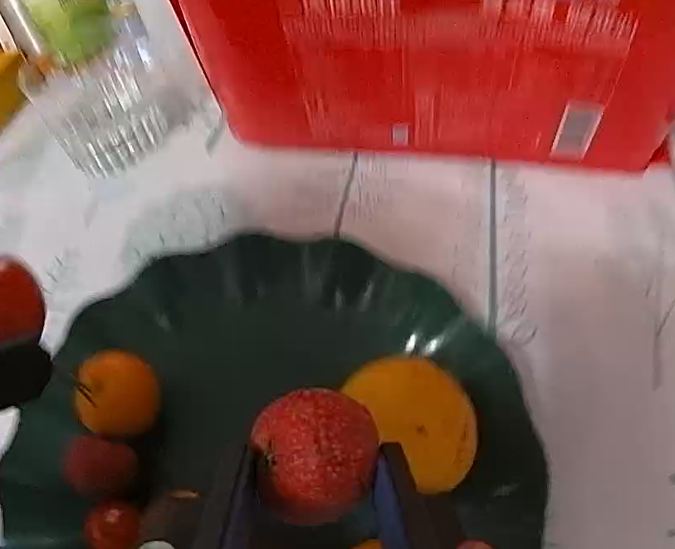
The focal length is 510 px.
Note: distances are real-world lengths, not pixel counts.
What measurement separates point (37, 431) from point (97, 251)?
0.123 metres

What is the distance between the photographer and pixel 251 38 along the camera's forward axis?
0.229 m

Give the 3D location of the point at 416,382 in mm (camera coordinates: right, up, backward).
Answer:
(27, -37, -170)

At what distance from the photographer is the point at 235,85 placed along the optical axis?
10.57 inches

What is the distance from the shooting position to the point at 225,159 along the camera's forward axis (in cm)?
31.9

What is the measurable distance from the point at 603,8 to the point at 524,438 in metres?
0.188

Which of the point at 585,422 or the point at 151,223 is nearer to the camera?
the point at 585,422

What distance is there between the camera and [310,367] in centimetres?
22.5

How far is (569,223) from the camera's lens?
267 millimetres

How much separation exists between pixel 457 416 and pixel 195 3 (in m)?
0.217

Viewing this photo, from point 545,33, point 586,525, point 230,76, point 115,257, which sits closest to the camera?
point 586,525

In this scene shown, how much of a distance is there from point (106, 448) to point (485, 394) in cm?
15.9

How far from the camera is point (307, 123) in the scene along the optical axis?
0.940 ft

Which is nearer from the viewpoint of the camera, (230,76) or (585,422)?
(585,422)

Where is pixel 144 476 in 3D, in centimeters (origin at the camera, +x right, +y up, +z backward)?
(-8.7, -9.0, -20.4)

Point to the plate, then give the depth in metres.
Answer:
(278, 285), 0.241 metres

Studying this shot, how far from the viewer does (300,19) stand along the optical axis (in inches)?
8.46

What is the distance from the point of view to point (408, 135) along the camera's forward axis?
284 millimetres
